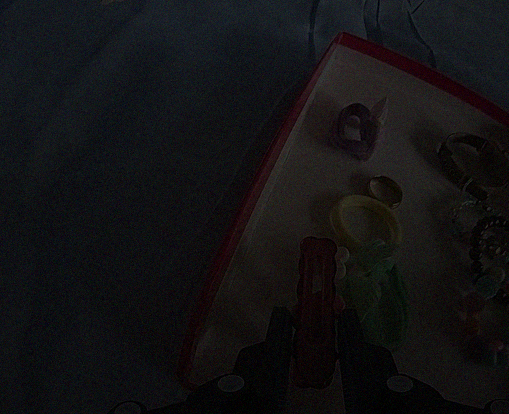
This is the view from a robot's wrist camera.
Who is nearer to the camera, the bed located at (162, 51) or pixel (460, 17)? the bed located at (162, 51)
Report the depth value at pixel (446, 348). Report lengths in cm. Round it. ~14 centimetres
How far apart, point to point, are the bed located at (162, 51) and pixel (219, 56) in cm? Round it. ~5 centimetres
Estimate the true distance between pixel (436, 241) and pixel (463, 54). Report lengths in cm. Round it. ~31 centimetres
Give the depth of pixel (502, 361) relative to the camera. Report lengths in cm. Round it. ~13 centimetres
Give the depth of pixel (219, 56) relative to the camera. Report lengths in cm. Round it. ~28 centimetres
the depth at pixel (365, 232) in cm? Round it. ~17 centimetres
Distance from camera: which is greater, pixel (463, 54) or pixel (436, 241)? pixel (463, 54)
